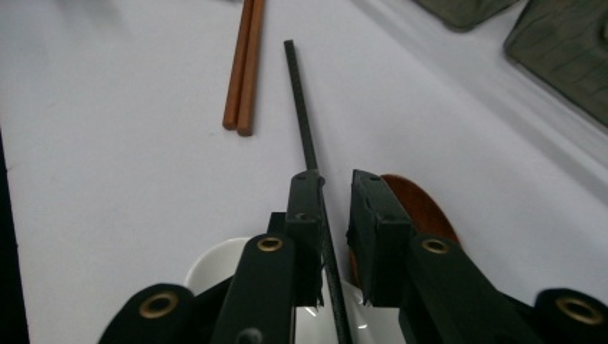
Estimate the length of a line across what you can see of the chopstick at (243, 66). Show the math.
Physical size ≈ 1.5 cm
Opposite edges: (232, 66), (257, 68)
Apparent size = √((257 - 232)² + (68 - 66)²) = 25 px
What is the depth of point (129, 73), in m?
0.201
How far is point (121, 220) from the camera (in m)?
0.151
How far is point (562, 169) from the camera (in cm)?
13.7
